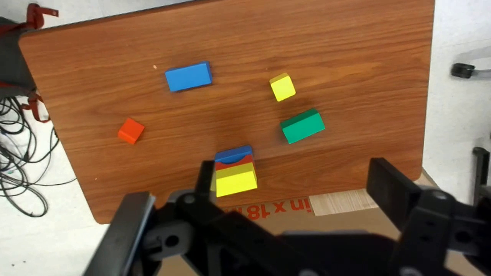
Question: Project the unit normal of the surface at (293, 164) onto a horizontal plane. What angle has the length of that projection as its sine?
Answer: 0 deg

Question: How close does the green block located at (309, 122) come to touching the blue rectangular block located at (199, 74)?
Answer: 12.3 centimetres

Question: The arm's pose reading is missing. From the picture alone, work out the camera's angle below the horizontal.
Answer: 68 deg

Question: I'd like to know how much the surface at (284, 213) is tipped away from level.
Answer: 84 deg

